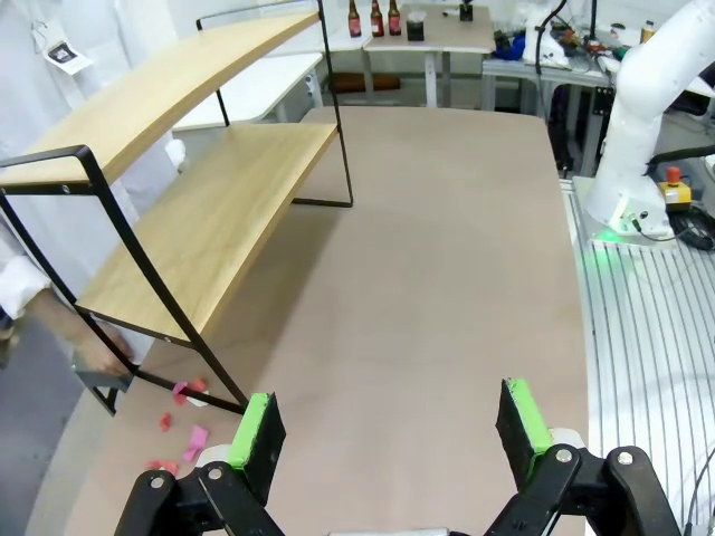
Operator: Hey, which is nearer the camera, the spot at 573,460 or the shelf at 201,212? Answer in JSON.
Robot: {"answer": "spot at 573,460"}
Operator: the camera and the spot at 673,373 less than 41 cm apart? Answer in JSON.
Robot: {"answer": false}
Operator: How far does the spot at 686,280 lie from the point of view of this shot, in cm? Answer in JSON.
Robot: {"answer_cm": 65.2}
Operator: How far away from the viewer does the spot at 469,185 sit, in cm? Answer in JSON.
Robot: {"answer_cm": 71.2}
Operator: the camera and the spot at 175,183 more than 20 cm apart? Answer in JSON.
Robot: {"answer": true}
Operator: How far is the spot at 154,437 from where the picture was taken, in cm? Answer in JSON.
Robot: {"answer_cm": 44.4}
